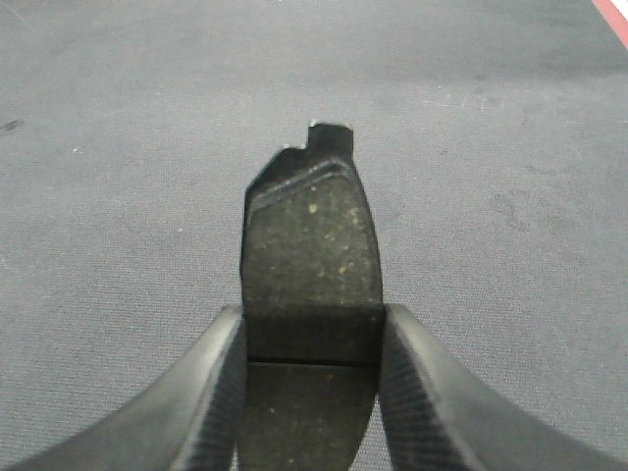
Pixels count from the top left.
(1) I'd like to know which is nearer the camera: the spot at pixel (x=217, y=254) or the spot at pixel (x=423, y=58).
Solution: The spot at pixel (x=217, y=254).
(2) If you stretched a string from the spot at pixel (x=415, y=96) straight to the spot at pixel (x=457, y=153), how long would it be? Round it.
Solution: 4 inches.
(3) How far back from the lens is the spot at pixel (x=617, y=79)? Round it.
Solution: 22 inches.
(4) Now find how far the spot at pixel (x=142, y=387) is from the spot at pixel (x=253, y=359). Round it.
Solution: 9 inches.
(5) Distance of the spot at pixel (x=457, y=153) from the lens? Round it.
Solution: 19 inches.
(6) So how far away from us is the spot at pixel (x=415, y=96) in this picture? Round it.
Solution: 22 inches.
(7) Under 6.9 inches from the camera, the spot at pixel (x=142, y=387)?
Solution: Nope.
